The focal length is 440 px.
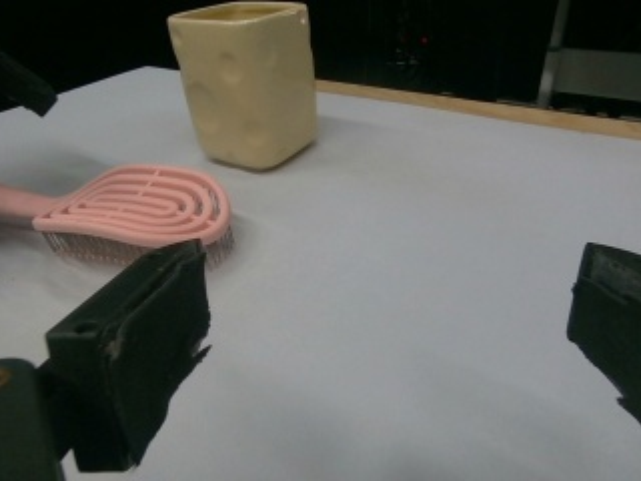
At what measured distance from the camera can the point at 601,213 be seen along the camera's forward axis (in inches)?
10.44

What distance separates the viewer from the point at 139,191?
27.3 cm

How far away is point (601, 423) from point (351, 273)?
13.2 centimetres

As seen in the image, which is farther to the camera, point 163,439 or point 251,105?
point 251,105

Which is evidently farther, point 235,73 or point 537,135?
point 537,135

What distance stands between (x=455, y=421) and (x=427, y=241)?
0.382ft

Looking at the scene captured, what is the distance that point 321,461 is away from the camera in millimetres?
159

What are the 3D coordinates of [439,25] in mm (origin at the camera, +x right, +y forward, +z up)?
(485, 1735, 874)

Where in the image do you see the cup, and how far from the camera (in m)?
[247, 81], 0.302 m

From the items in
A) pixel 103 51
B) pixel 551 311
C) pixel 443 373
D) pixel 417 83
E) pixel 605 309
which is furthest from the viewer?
pixel 417 83

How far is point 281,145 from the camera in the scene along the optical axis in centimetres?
34.1

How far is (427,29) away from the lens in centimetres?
178.5

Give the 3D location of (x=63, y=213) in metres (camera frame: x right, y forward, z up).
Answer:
(-0.153, 0.267, 0.016)

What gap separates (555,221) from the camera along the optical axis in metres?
0.264

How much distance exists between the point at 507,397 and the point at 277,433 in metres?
0.093

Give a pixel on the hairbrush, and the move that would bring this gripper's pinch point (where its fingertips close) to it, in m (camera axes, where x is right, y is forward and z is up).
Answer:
(135, 209), offset (-0.121, 0.145, 0.024)

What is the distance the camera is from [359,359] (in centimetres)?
19.4

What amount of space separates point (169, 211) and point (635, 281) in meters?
0.232

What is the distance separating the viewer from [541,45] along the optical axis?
147.4 cm
